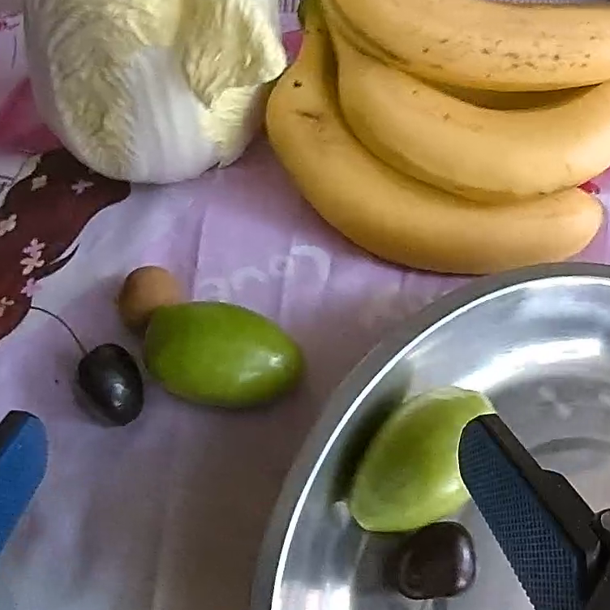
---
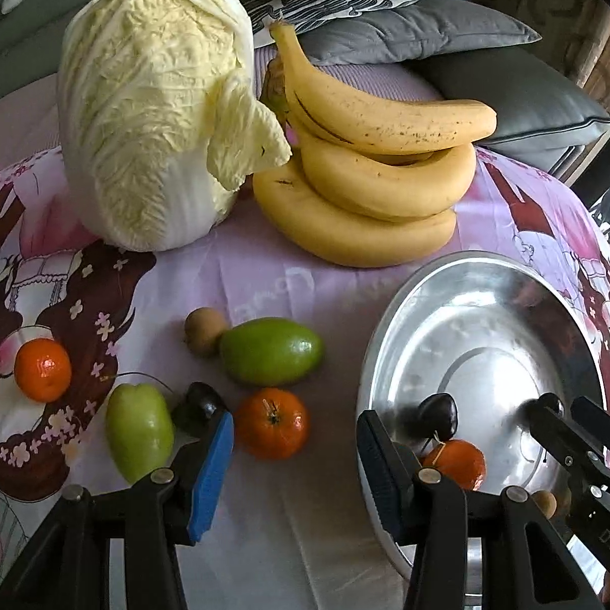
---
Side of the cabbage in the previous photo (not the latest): left.
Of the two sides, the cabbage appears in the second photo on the left.
